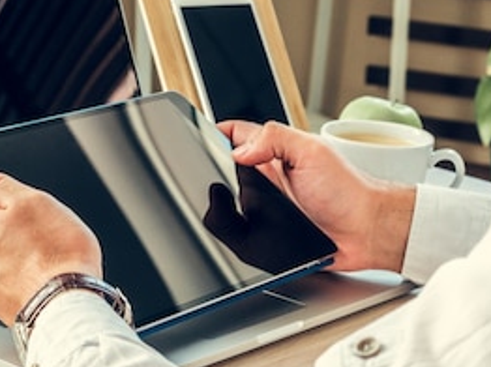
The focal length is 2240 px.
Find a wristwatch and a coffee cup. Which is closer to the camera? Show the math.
Wristwatch: pixel (55, 293), depth ≈ 118.1 cm
Coffee cup: pixel (390, 150), depth ≈ 150.6 cm
Comparison: 118.1 < 150.6
Closer to the camera: wristwatch
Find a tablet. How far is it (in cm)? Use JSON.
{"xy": [156, 201], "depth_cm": 135.1}
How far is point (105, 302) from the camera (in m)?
1.185
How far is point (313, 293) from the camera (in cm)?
140.5
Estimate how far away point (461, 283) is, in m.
1.004
